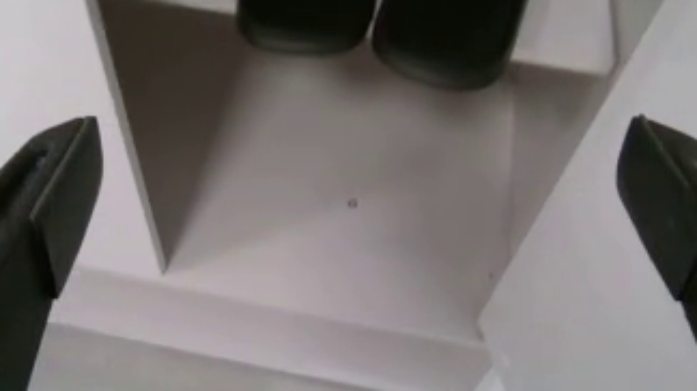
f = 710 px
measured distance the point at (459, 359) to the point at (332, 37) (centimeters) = 34
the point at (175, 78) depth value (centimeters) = 62
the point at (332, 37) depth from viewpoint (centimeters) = 36
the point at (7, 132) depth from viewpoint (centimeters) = 39
